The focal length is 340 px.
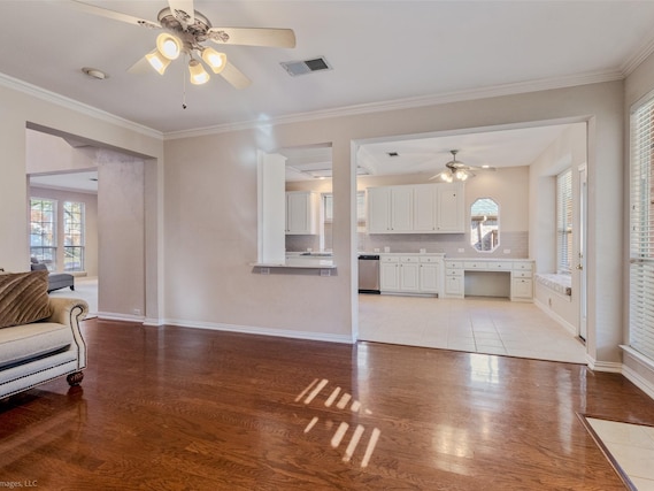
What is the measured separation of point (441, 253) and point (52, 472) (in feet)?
22.0

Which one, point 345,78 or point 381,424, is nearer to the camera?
point 381,424

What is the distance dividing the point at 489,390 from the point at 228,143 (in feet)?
13.2

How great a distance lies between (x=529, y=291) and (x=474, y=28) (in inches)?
213

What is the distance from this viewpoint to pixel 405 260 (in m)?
7.22

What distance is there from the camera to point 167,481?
5.60ft

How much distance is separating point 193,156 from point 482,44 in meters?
3.68

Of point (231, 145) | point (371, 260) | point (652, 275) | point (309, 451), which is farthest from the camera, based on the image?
point (371, 260)

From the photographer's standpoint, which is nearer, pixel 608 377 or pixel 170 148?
pixel 608 377

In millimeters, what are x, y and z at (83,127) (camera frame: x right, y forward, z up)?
(-2734, 3799, 1328)

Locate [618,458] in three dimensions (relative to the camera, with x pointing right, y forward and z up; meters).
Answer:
(1.61, 1.87, -1.17)

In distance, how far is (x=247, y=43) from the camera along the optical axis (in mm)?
2038

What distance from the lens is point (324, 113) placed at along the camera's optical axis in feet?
13.0

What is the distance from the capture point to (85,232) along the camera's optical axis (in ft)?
35.1

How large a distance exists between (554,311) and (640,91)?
3335 mm

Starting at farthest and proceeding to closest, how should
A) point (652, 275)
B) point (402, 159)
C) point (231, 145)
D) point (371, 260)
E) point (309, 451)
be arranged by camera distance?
1. point (371, 260)
2. point (402, 159)
3. point (231, 145)
4. point (652, 275)
5. point (309, 451)

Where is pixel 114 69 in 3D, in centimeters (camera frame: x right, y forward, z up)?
(-188, 299, 155)

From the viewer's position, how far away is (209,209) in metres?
4.60

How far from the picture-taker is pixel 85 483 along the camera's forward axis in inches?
66.5

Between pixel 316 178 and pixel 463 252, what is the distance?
3842 millimetres

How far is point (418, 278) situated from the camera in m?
7.11

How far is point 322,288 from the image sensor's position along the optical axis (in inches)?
161

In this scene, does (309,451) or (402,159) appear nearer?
(309,451)
